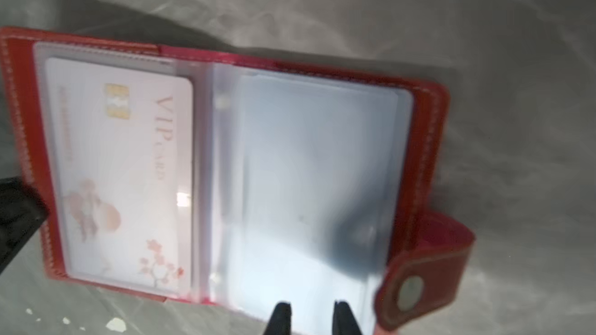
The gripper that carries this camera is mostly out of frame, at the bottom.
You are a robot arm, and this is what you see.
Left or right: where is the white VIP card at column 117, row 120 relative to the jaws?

Confirmed: left.

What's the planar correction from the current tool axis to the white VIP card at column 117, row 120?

Move 7 cm to the left and 5 cm up.

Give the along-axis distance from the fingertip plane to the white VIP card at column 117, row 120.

The white VIP card at column 117, row 120 is 4 cm ahead.

